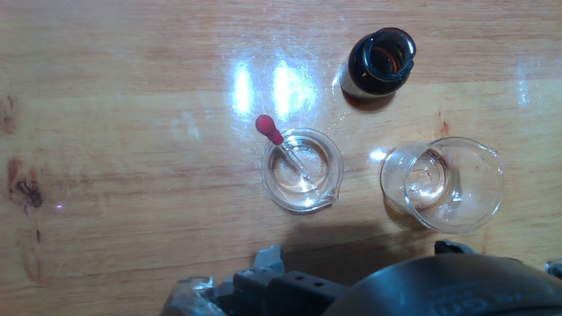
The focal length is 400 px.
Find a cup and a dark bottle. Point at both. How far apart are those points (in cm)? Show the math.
Cup: at (442, 175), depth ≈ 42.1 cm
Dark bottle: at (378, 67), depth ≈ 33.0 cm
Gap in the image plane ≈ 12.8 cm
Depth gap = 42.1 - 33.0 = 9.1 cm
Total distance = √(gap in the image plane² + depth gap²) = √(12.8² + 9.1²) = 15.7 cm
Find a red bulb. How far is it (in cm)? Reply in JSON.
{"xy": [266, 128], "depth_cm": 30.3}
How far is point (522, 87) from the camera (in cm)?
42.1
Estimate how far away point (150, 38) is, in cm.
42.2
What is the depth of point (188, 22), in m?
0.422
